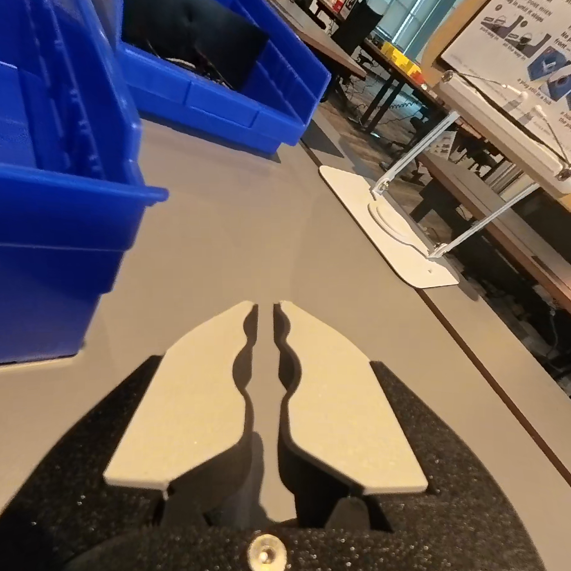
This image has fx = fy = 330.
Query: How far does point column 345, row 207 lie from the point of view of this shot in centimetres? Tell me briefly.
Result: 45.5 centimeters.
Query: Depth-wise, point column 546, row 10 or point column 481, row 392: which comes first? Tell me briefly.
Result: Pretty sure it's point column 481, row 392.
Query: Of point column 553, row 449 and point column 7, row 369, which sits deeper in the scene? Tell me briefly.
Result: Point column 553, row 449 is the farther one.
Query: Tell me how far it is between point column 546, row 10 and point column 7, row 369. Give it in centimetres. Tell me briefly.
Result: roughly 60.7 centimeters
